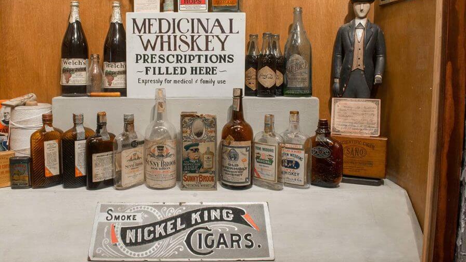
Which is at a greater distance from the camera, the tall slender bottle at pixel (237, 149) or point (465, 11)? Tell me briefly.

Probably the tall slender bottle at pixel (237, 149).

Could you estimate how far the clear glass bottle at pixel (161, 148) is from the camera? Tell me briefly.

1.198 m, roughly.

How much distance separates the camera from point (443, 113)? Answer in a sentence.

It's about 1.027 m away.

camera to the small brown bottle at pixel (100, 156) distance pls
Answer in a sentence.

The depth is 1.195 m.

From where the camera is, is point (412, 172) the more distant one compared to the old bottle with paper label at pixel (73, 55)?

no

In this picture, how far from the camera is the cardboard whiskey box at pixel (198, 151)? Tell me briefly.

Depth: 1.203 m.

